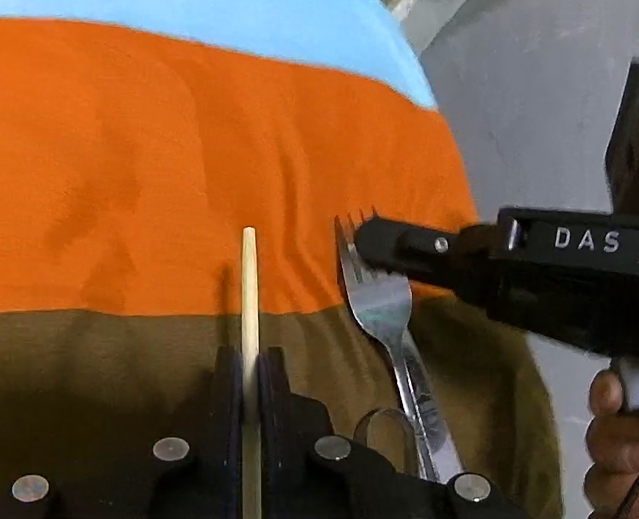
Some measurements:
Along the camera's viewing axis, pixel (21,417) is 10.7 cm out.
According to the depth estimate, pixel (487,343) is 22.9 cm from the camera.
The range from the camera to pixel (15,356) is 11.4 cm.
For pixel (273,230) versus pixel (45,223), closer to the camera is pixel (45,223).
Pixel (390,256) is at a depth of 16.9 cm.
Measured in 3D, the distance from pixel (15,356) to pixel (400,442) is 14.4 cm.
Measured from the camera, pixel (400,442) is 16.9 cm away.
